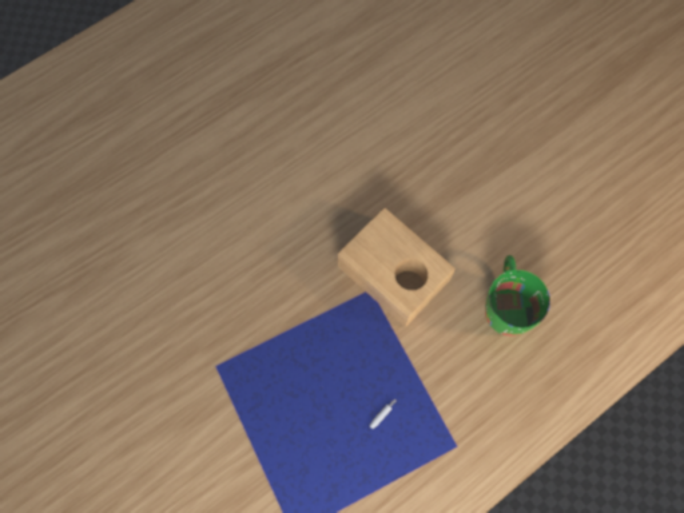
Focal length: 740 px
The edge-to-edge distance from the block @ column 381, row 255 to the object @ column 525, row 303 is 6 cm.
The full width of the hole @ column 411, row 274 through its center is 5 cm.
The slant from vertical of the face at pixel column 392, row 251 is 90°.
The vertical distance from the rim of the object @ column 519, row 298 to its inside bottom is 7 cm.
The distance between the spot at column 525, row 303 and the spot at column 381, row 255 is 24 cm.
